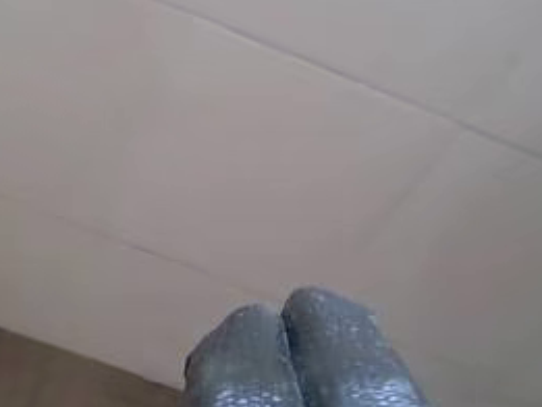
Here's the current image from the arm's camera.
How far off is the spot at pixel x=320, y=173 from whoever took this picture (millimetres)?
Maybe 599 mm.
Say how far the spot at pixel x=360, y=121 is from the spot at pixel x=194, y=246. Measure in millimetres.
roughly 185 mm
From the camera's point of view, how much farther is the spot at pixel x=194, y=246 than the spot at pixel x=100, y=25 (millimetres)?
The gap is 134 mm.
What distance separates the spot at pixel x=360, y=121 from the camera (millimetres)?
It's about 564 mm away.
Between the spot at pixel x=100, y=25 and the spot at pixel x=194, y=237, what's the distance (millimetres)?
Somewhere around 196 mm.
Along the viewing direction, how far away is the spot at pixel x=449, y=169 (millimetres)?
The spot at pixel x=449, y=169 sits about 582 mm away.
